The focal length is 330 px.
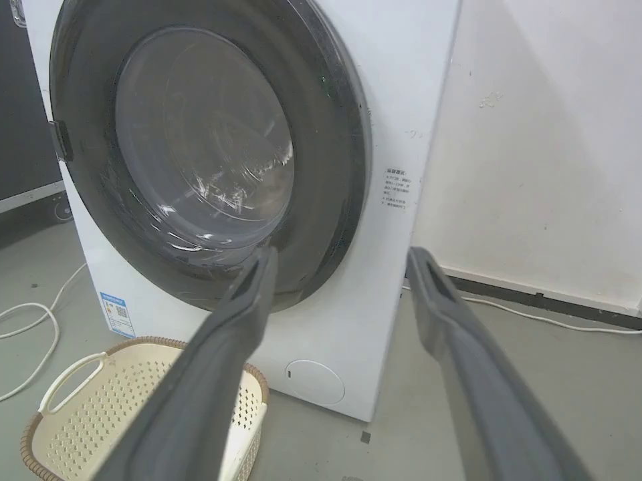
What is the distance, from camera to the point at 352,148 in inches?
13.23

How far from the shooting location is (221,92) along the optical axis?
44.4 centimetres

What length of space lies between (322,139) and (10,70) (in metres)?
1.160

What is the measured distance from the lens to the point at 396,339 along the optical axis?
81.6 centimetres

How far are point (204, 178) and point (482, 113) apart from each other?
0.667 meters

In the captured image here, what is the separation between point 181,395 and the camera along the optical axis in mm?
63

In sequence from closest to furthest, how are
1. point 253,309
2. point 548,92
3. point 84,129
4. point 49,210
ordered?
point 253,309, point 84,129, point 548,92, point 49,210

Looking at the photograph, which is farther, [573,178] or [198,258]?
[573,178]

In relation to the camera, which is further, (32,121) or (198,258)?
(32,121)

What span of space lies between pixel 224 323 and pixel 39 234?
4.865ft

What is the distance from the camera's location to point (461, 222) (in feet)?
2.975

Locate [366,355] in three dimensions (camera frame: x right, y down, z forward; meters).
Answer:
(0.072, 0.184, 0.519)

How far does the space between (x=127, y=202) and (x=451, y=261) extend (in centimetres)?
83.4

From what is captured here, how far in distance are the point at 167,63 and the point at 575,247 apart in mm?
1001

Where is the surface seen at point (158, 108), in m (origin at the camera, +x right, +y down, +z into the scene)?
(-0.244, -0.198, 0.493)

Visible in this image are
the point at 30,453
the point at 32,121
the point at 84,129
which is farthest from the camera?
the point at 32,121

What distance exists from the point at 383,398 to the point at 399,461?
0.124 m

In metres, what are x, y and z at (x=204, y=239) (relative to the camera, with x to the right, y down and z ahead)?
(-0.193, -0.002, 0.550)

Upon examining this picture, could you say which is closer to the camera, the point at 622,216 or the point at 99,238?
the point at 99,238

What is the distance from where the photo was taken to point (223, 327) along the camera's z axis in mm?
80

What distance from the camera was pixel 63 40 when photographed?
0.426 metres

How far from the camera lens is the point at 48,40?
1.541ft

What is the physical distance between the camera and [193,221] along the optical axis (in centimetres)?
56.6
